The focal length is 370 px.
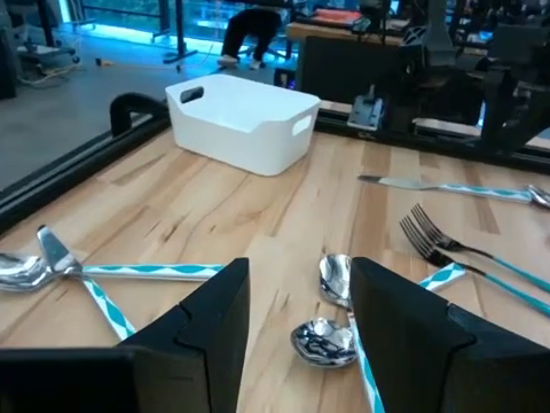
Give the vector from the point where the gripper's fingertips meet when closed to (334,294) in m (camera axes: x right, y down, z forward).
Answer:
(0.042, 0.054, 0.204)

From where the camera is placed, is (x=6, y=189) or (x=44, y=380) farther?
(x=6, y=189)

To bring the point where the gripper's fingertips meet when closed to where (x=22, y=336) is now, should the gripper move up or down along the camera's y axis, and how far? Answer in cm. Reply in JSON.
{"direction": "down", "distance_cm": 7.4}

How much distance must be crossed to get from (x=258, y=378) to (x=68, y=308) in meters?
0.159

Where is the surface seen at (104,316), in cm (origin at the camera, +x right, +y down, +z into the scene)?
(-13.2, 8.5, 28.3)

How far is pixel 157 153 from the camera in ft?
1.716

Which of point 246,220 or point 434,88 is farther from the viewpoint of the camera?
point 434,88

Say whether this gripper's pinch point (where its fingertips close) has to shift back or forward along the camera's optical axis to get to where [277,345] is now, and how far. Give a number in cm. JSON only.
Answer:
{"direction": "forward", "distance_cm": 16.7}

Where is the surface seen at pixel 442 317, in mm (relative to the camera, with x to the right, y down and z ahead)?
(31, 21, 69)

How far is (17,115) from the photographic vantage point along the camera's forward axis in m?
2.592

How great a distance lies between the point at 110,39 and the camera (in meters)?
4.638

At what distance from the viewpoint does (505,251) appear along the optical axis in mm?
404

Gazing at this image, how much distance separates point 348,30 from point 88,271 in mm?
1851

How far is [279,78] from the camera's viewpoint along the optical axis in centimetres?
257.7

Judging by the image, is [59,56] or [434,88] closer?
[434,88]

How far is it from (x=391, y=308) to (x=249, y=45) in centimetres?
396.7

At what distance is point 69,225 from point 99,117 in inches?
103.66

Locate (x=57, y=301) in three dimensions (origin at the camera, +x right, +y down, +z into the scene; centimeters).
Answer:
(-17.3, 7.5, 29.0)

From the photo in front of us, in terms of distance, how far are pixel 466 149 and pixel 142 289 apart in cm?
54.0

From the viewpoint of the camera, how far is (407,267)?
366mm

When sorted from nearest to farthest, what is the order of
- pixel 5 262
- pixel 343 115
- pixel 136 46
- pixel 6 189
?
pixel 5 262 < pixel 343 115 < pixel 6 189 < pixel 136 46

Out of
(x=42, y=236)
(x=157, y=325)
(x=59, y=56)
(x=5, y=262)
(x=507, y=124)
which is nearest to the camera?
(x=157, y=325)

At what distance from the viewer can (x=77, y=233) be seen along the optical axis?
1.186 feet

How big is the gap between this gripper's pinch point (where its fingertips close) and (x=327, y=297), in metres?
0.221

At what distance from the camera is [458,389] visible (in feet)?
0.188

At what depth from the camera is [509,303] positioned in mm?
338

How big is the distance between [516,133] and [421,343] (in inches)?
17.61
